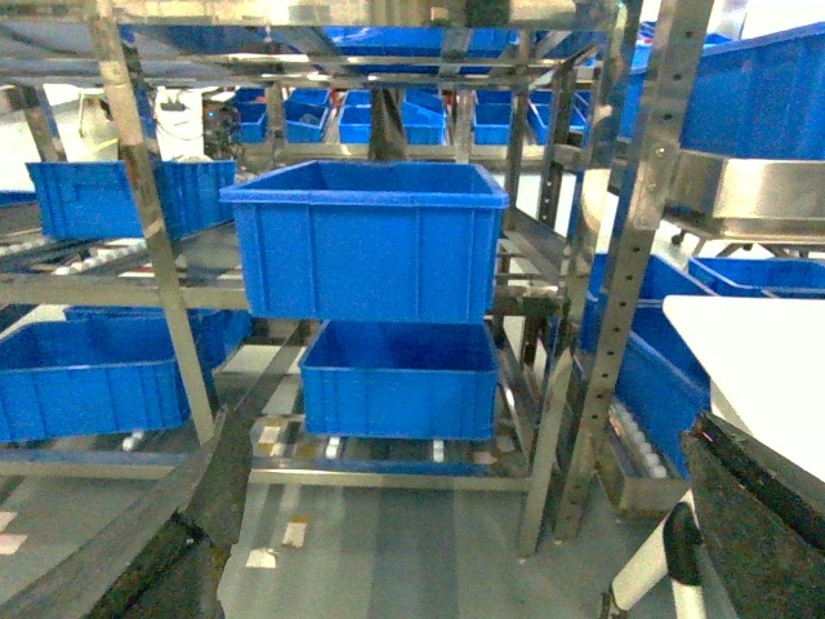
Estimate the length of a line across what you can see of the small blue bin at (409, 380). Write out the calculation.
True size ≈ 40.5 cm
Edges: (302, 379), (495, 382)
Size in pixels = √((495 - 302)² + (382 - 379)²) = 193 px
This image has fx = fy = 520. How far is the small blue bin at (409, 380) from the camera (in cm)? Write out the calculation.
Distance from the camera = focal length × true size / size in pixels = 520 × 40.5 / 193 = 109.1 cm
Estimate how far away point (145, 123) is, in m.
0.745
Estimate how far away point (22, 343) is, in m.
1.229
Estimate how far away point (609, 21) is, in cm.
64.6
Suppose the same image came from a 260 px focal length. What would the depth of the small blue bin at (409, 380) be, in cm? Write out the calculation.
Distance from the camera = focal length × true size / size in pixels = 260 × 40.5 / 193 = 54.6 cm
